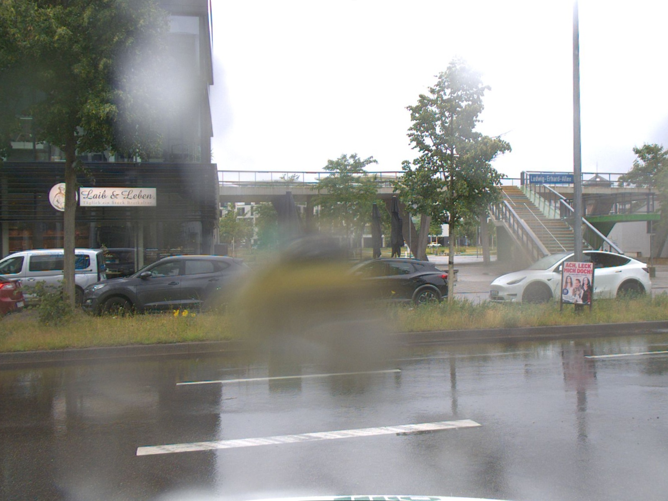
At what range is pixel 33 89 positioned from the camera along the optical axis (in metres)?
13.4

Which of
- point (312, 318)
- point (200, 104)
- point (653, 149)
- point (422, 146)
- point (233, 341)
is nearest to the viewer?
point (233, 341)

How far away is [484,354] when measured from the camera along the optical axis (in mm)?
13321

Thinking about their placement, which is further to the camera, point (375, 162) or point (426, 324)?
point (375, 162)

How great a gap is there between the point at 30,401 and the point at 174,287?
14.2ft

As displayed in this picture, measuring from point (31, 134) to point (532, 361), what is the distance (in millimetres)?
10699

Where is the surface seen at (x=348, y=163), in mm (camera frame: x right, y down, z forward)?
(1046, -5976, 48418)

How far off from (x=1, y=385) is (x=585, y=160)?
12077 mm

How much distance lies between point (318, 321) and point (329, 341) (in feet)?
5.75

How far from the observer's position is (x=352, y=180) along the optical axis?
1844 inches

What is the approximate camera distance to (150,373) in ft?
42.8

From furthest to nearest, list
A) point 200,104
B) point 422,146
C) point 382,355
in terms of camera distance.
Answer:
point 200,104
point 422,146
point 382,355

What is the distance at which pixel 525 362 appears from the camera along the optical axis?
43.9 ft

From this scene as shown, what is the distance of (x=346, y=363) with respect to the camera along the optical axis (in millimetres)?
12589

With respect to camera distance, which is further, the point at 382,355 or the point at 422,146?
the point at 422,146

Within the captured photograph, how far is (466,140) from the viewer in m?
16.2

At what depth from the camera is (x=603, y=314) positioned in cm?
1421

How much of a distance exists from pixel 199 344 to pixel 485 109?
8.34m

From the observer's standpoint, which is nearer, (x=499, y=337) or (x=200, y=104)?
(x=499, y=337)

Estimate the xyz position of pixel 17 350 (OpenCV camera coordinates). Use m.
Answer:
(-5.23, 1.57, 11.28)

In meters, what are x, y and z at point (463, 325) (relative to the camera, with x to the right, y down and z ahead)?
(2.52, 1.39, 13.09)

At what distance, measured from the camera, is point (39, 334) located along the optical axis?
12.7 m

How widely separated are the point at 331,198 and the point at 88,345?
36986 mm
